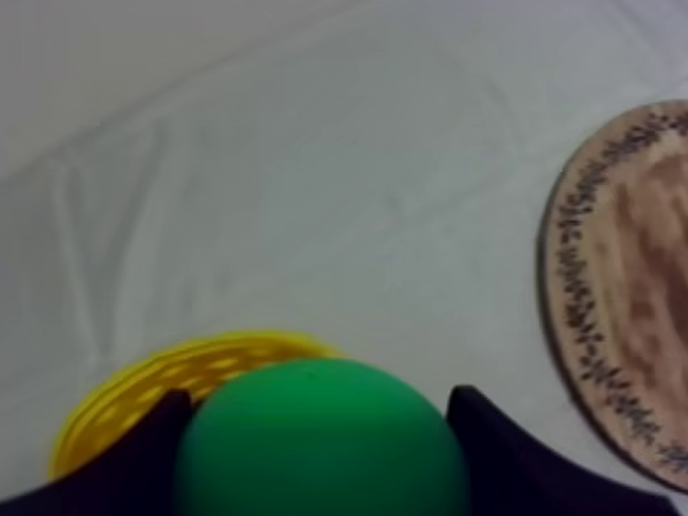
Tell me if the surface at (7,77) is nearer to the camera than 80 centimetres.
Answer: yep
What's the depth of the surface at (302,9) in this frame (centimeters)?
Answer: I'd estimate 49.1 centimetres.
So how far away from us is the surface at (96,416) in this picture (centimeters)?
Answer: I'd say 28.7 centimetres.
The surface at (678,421) is how far from the camera (centimeters)?
Answer: 32.9 centimetres, roughly.
Work out how far the surface at (96,416) is from the surface at (302,9). Report lengths in centimeters.
Answer: Straight line: 39.9 centimetres.
Estimate how far from the lens the surface at (476,229) is. Report lengths in centimeters.
Answer: I'd estimate 41.1 centimetres.
What distance separates the surface at (46,41) from the camera (centimeters)?
Answer: I'd estimate 39.9 centimetres.
From where this photo was taken, how far away is the surface at (668,476) (centimeters)?
Answer: About 31.4 centimetres from the camera.
